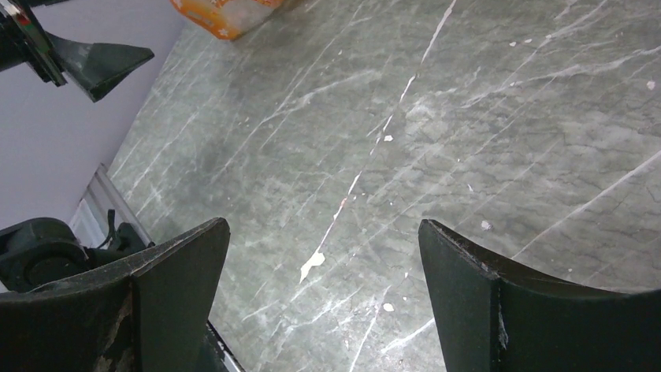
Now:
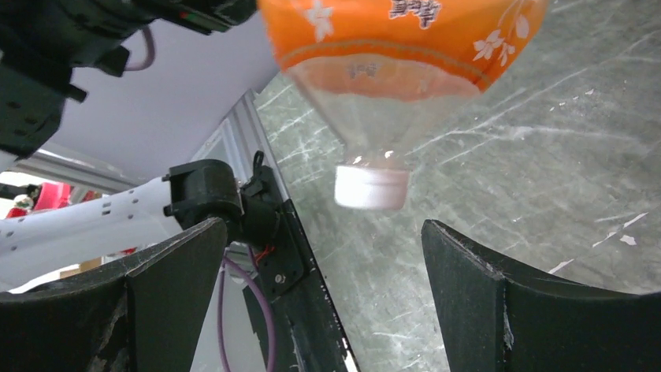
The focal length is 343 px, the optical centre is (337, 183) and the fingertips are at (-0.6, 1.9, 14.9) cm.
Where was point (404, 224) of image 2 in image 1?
[245, 210]
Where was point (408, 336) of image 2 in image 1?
[269, 305]
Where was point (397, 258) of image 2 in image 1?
[246, 241]
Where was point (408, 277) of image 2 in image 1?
[258, 254]
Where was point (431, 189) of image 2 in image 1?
[258, 172]
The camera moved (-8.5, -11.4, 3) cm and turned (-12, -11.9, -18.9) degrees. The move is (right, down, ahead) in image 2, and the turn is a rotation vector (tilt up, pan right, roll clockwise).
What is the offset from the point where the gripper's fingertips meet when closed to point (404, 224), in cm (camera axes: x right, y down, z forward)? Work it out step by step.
In image 1: (245, 210)
Lens distortion: small
Without the rotation = (245, 210) rotated by (12, 11.9, 18.9) degrees = (325, 120)
Parallax in y = 120 − 224 = -104 px
Pixels from centre = 120 − 183 = -63 px
Depth = (focal length × move down − pixels from centre × move ahead) / parallax = (343 × (-11.4) − (-63) × 3) / (-104) = (-3910.2 − (-189)) / (-104) = -3721.2 / (-104) = 35.8 cm
Right of the camera = (x − centre x) × depth / focal length = (404 − 337) × 35.8 / 343 = 7.0 cm
Down from the camera = (y − centre y) × depth / focal length = (224 − 183) × 35.8 / 343 = 4.3 cm
Offset = (right, down, depth) − fingertips = (7.0, 4.3, 35.8) − (-0.6, 1.9, 14.9) = (7.6, 2.4, 20.9) cm
Would closing now pinch that exact spot? no
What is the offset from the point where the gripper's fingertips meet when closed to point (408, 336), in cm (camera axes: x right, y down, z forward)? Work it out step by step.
In image 1: (269, 305)
Lens distortion: small
Without the rotation = (269, 305) rotated by (12, 11.9, 18.9) degrees = (320, 213)
Parallax in y = 213 − 336 = -123 px
Pixels from centre = 213 − 183 = 30 px
Depth = (focal length × move down − pixels from centre × move ahead) / parallax = (343 × (-11.4) − 30 × 3) / (-123) = (-3910.2 − 90) / (-123) = -4000.2 / (-123) = 32.5 cm
Right of the camera = (x − centre x) × depth / focal length = (408 − 337) × 32.5 / 343 = 6.7 cm
Down from the camera = (y − centre y) × depth / focal length = (336 − 183) × 32.5 / 343 = 14.5 cm
Offset = (right, down, depth) − fingertips = (6.7, 14.5, 32.5) − (-0.6, 1.9, 14.9) = (7.3, 12.6, 17.6) cm
Would closing now pinch that exact spot? no
